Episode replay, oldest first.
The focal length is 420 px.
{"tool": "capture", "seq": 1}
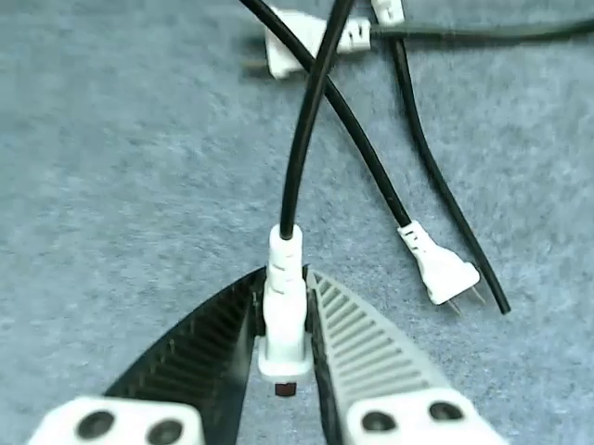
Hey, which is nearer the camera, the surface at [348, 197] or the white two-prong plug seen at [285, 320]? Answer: The white two-prong plug seen at [285, 320]
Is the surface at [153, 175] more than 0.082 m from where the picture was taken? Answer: Yep
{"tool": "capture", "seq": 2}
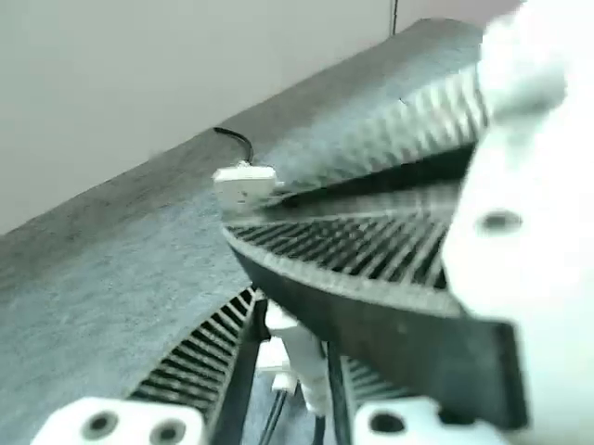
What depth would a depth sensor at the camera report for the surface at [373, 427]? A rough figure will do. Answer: Roughly 0.07 m
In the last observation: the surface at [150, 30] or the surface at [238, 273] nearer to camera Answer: The surface at [238, 273]
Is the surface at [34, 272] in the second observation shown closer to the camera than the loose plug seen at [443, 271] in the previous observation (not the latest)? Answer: Nope
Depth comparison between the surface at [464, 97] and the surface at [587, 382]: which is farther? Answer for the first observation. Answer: The surface at [587, 382]
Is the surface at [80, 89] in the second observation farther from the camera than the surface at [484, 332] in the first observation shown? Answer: Yep
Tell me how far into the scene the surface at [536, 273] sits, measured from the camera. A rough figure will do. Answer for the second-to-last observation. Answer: Roughly 0.20 m
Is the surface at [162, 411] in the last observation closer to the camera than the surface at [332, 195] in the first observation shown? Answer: Yep
